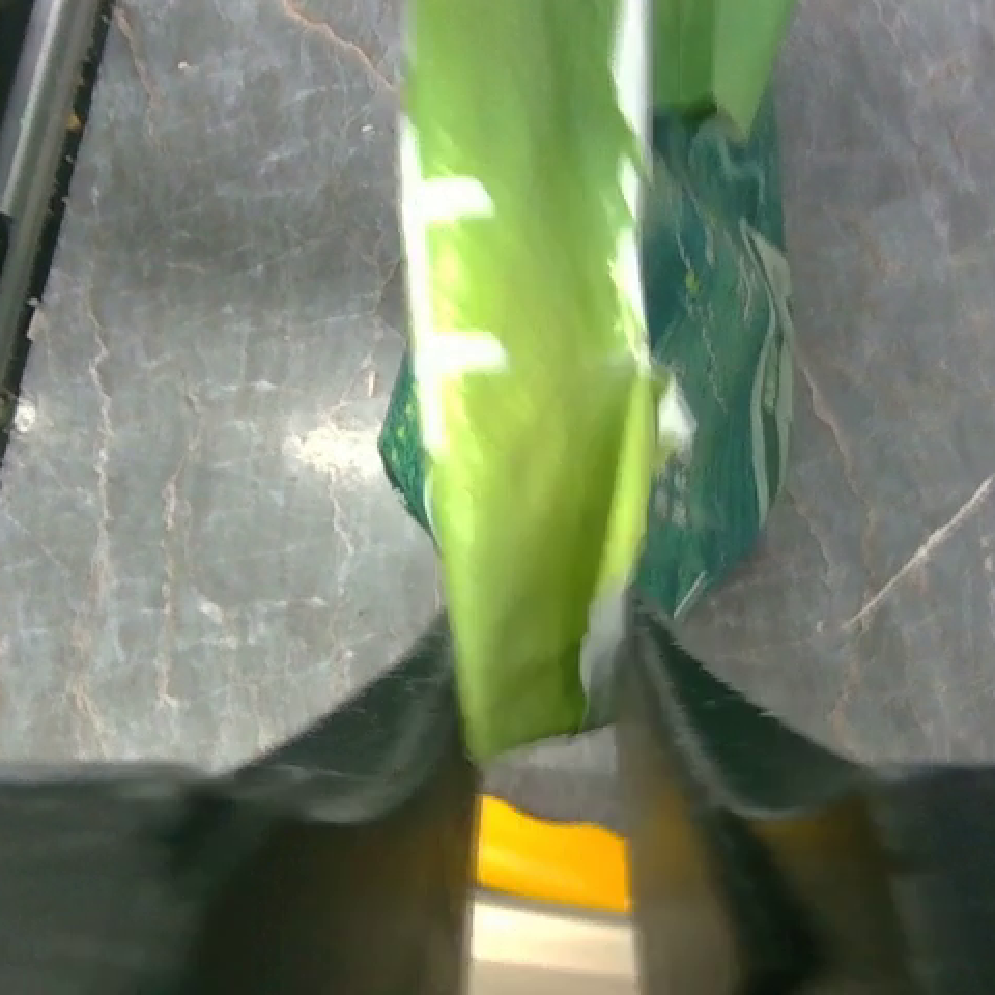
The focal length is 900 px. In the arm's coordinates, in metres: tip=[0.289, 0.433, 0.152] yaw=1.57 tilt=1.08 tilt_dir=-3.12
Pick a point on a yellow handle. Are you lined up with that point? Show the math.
Yellow handle: at (550, 861)
Spot straight below the gripper: (549, 605)
Error right in the image ~ -0.007 m
Error up in the image ~ -0.062 m
Image right, in the arm's axes = (cos(yaw), sin(yaw)) = (cos(1.57), sin(1.57)) = (0.001, 1.000)
Image up, in the arm's axes = (-sin(yaw), cos(yaw)) = (-1.000, 0.001)
Move = error right * image right + error up * image up = -0.007 * (0.001, 1.000) + (-0.062) * (-1.000, 0.001) = (0.062, -0.007) m
Goal = tip + move = (0.289, 0.433) + (0.062, -0.007) = (0.351, 0.426) m
Length of the move = sqrt(0.062**2 + (-0.007)**2) = 0.062 m
Lined up (within 0.02 m)? 0.062 >= 0.02, so no
